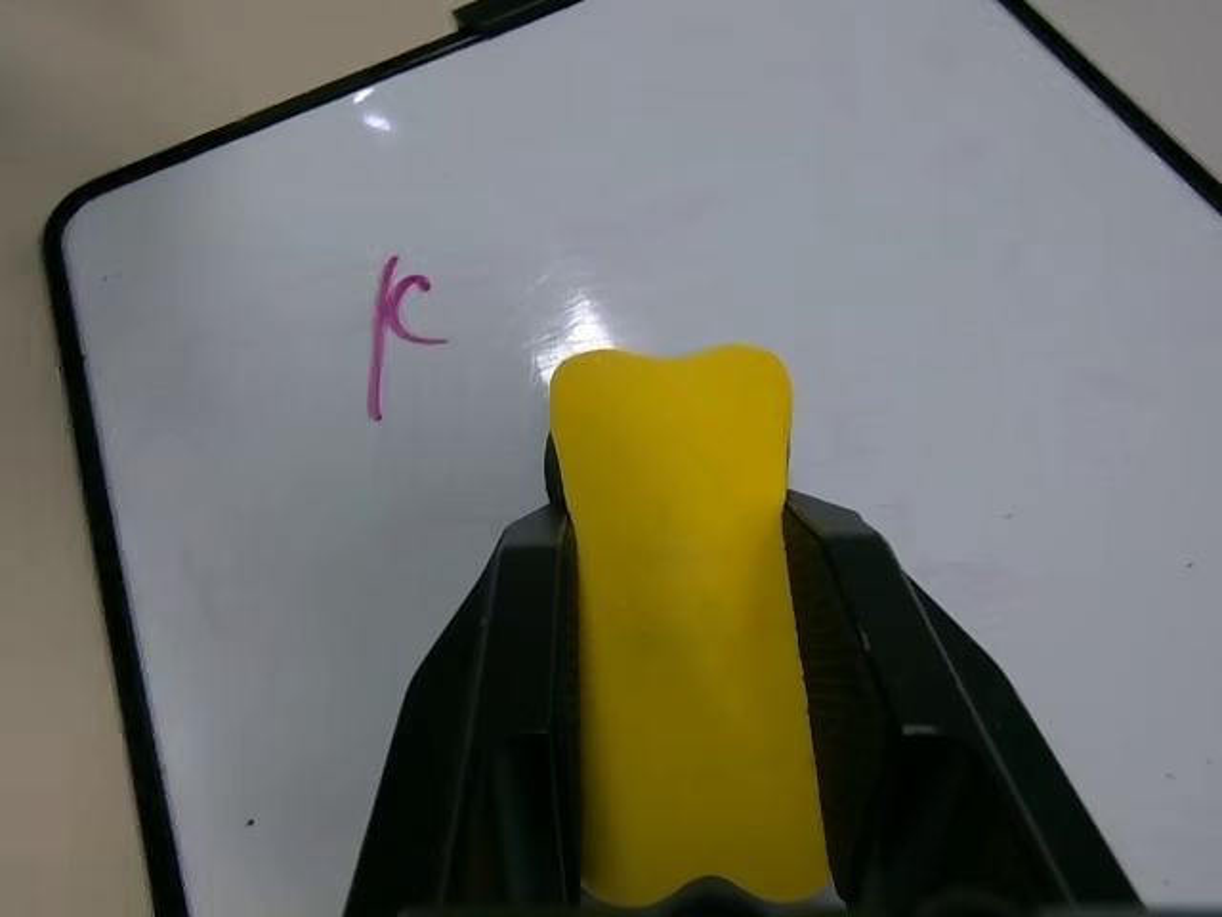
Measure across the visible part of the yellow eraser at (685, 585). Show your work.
Physical size ≈ 6.1 cm
Endpoints: (670, 360), (705, 873)
Size in pixels = √((705 − 670)² + (873 − 360)²) = 514 px
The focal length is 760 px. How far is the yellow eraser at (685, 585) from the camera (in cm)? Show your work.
Distance = focal length × physical size / size in pixels = 760 × 6.1 / 514 = 9.0 cm
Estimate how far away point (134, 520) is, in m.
0.128
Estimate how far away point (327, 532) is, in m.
0.126
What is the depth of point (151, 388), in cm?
13.8
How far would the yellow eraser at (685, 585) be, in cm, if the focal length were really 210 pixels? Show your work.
Distance = focal length × physical size / size in pixels = 210 × 6.1 / 514 = 2.5 cm
